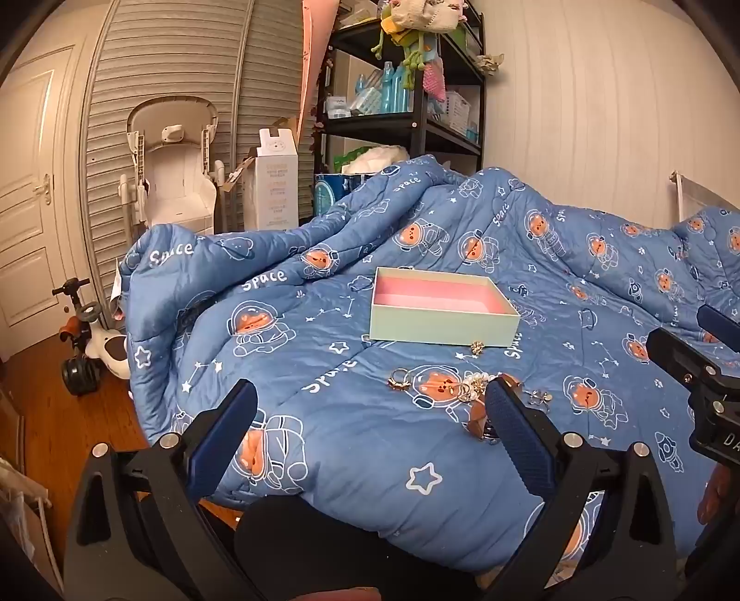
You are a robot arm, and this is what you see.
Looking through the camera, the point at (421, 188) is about 631 mm away.
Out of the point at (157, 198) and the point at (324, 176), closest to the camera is the point at (324, 176).
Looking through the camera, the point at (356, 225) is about 550 mm away.
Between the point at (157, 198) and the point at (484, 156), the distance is 1734 mm.
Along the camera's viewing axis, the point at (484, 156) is 1382 mm out.
